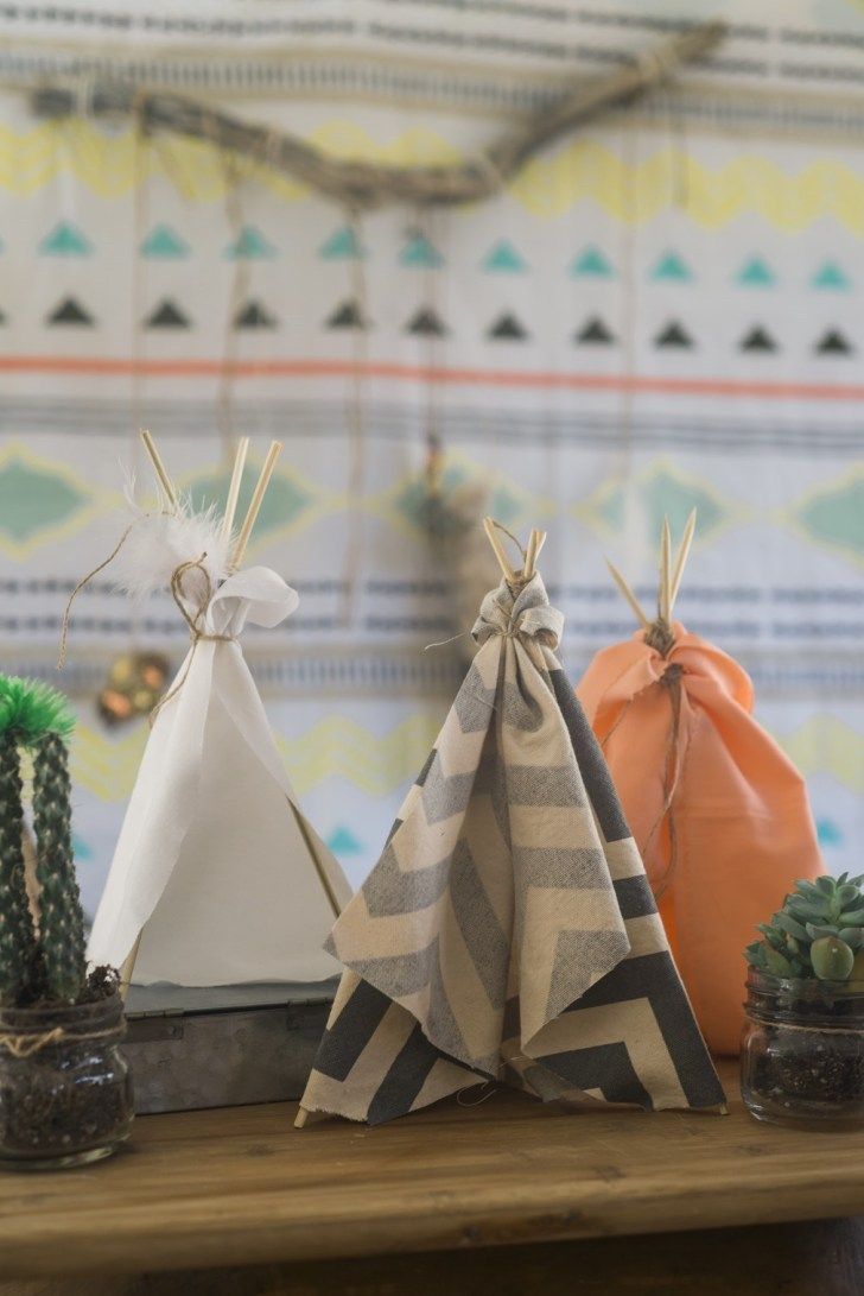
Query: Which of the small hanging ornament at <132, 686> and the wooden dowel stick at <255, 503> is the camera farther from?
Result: the small hanging ornament
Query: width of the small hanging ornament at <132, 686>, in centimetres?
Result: 3.8 cm
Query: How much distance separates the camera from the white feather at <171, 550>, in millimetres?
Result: 919 mm
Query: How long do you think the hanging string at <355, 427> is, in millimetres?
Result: 280 mm
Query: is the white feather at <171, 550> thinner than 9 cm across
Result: yes
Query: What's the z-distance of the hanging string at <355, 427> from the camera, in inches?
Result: 53.2 in
